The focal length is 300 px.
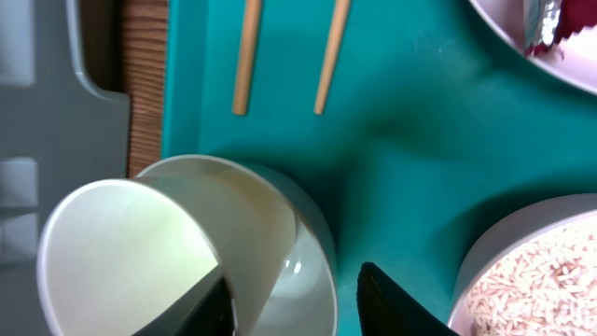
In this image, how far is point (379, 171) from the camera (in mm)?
150

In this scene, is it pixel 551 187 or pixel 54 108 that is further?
pixel 54 108

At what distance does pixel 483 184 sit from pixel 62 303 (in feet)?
0.562

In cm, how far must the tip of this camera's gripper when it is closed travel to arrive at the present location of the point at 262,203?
3.3

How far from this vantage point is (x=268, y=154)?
0.552 feet

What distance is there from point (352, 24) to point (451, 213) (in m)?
0.100

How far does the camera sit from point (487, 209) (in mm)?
136

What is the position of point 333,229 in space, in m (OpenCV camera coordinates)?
(0.020, 0.034, 0.163)

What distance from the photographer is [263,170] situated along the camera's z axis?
15.9cm

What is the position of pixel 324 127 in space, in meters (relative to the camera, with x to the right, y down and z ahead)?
(0.014, -0.020, 0.155)

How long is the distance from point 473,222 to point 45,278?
17.1cm

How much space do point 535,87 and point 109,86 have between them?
22.9cm

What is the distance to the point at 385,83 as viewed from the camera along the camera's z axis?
0.141m

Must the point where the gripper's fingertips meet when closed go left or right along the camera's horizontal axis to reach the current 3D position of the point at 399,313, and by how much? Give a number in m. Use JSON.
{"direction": "right", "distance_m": 0.022}

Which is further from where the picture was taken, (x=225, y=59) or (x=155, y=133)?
(x=155, y=133)

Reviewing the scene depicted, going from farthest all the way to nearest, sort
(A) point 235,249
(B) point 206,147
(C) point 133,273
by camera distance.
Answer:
(B) point 206,147 → (C) point 133,273 → (A) point 235,249

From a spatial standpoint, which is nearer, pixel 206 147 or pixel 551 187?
pixel 551 187

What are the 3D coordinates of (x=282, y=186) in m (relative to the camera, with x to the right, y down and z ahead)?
(-0.007, 0.009, 0.148)

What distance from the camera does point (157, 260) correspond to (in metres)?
0.130

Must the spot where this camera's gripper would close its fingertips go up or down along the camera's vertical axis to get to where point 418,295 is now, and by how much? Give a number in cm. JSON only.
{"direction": "down", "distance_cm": 3.1}

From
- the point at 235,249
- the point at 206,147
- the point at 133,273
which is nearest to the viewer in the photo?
the point at 235,249

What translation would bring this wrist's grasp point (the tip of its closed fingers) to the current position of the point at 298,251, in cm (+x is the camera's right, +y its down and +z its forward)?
(0.2, 1.1, 6.9)

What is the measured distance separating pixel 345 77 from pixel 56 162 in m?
0.164

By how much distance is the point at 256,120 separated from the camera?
0.547 ft

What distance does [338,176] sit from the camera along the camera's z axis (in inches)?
6.17

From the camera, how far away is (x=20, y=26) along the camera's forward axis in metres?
0.139

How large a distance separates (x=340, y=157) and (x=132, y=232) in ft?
0.325
